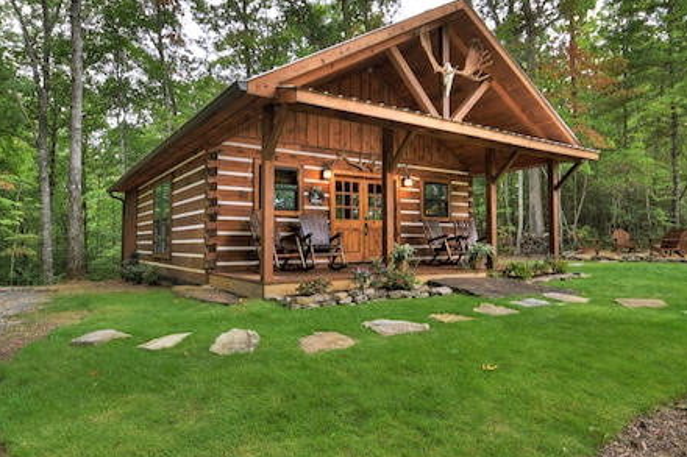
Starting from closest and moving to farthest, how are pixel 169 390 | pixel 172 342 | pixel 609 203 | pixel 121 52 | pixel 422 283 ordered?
1. pixel 169 390
2. pixel 172 342
3. pixel 422 283
4. pixel 121 52
5. pixel 609 203

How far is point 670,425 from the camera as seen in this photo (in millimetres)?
2450

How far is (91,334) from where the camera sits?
13.0 feet

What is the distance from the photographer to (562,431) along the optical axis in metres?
2.29

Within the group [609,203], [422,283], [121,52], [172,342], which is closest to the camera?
[172,342]

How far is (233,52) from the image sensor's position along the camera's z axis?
1569cm

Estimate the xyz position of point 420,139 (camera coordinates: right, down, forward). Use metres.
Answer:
(1.88, -2.21, 9.92)

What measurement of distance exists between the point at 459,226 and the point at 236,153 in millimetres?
5842

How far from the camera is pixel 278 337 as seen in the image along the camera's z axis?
3.81m

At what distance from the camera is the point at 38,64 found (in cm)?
1210

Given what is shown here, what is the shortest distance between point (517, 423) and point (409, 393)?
63 centimetres

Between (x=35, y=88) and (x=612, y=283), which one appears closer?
(x=612, y=283)

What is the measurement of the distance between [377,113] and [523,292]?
3.60 m

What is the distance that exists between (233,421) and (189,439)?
0.26 meters

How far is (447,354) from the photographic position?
339cm

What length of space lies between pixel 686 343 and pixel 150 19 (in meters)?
17.4

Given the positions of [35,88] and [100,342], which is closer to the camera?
[100,342]

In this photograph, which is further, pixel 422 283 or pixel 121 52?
pixel 121 52

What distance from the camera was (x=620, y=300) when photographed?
19.2 ft

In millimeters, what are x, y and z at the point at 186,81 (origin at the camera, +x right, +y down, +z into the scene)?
(-6534, -6085, 16009)

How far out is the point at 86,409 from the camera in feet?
7.88

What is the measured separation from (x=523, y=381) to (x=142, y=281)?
8766mm

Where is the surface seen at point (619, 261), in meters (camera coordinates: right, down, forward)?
(8.00, 0.94, 12.18)
